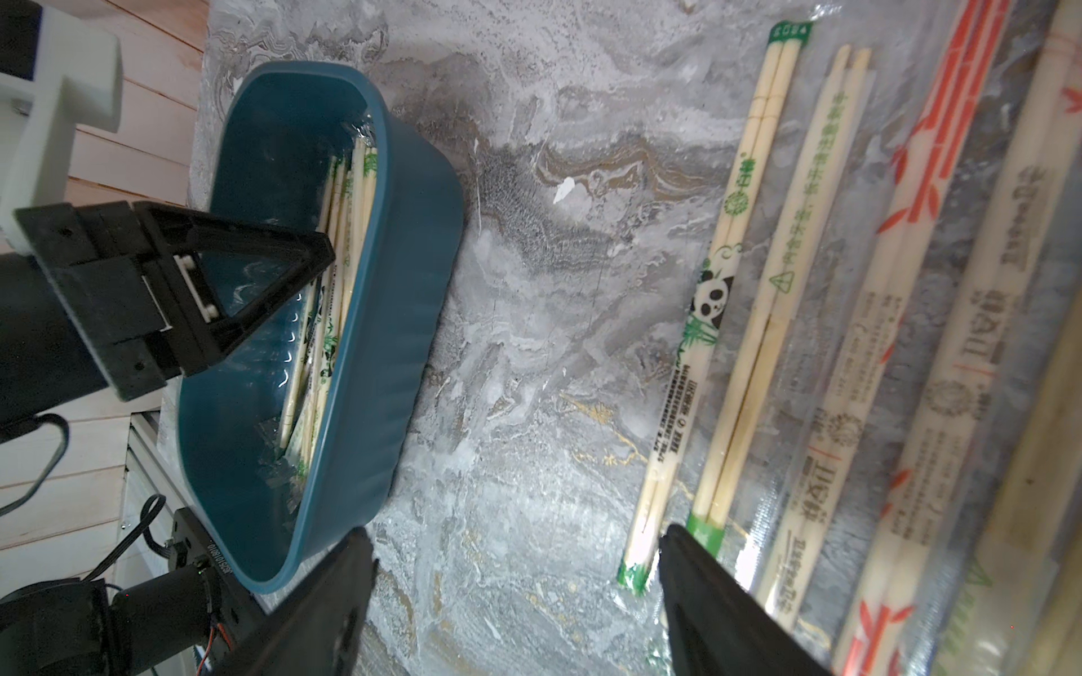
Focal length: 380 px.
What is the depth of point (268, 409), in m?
0.28
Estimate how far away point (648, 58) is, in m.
0.16
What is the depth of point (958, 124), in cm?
10.6
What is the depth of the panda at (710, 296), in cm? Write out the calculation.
Real size ~ 1.5 cm
Endpoints: (704, 320), (716, 278)
Size in pixels = sqrt((716 - 704)**2 + (320 - 278)**2) = 44 px
Distance = focal length * real size / size in pixels = 380 * 1.5 / 44 = 13.0 cm
